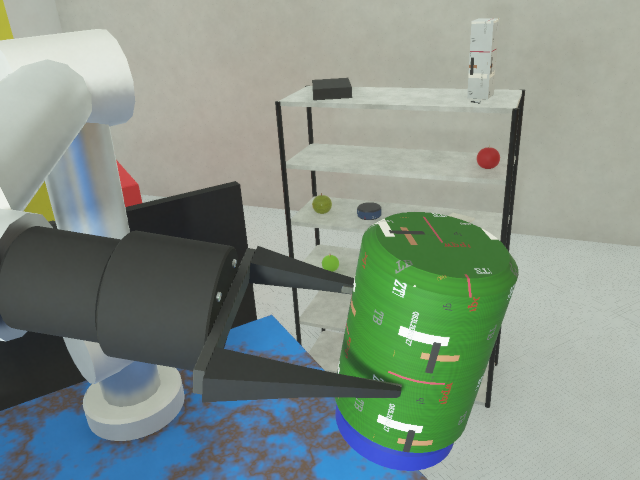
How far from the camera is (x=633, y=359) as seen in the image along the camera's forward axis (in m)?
2.20

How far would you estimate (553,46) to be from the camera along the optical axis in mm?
2760

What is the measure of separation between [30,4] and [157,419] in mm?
3700

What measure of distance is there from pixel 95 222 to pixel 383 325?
42.0 cm

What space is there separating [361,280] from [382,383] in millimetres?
51

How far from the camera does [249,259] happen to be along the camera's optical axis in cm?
35.2

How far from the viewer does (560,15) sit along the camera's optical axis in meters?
2.69

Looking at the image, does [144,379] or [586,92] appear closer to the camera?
[144,379]

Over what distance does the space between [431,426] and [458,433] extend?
0.088 ft

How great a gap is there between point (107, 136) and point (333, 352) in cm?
185.5

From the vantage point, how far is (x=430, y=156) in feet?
6.17

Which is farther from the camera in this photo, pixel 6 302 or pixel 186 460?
pixel 186 460

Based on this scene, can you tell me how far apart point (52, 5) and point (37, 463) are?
12.490 feet

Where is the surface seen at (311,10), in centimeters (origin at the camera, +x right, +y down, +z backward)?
(-4.7, -127.0, -312.3)

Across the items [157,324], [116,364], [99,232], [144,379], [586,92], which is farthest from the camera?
[586,92]

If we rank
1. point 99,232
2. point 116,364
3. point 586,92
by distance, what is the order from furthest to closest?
point 586,92 → point 116,364 → point 99,232

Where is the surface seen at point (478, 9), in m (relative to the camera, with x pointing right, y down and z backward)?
(0.790, -1.149, -2.813)

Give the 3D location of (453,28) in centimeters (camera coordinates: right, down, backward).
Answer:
(68.4, -108.4, -289.3)

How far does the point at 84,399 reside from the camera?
0.72m

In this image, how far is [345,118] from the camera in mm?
3321

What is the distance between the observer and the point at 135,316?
0.28 metres

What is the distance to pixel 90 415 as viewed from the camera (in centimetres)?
69.9

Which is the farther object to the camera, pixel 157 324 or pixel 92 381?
pixel 92 381
